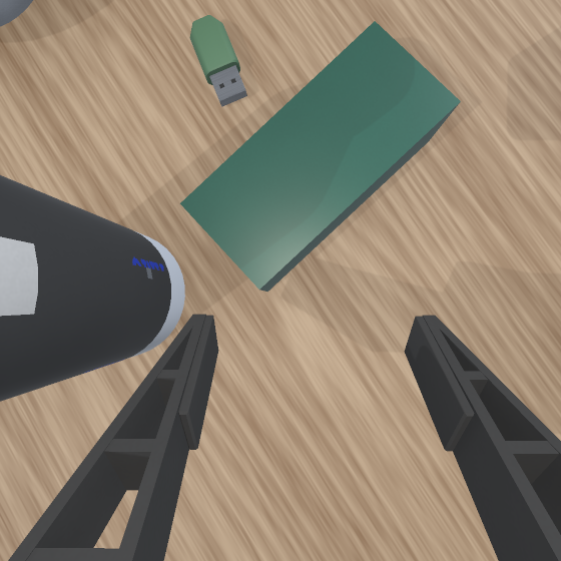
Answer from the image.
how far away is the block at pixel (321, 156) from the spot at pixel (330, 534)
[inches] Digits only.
5.7

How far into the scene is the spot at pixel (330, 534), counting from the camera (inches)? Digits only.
5.2

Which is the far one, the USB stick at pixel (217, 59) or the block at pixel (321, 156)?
USB stick

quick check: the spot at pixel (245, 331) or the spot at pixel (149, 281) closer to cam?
spot at pixel (149, 281)

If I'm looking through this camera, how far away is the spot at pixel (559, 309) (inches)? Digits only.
5.1

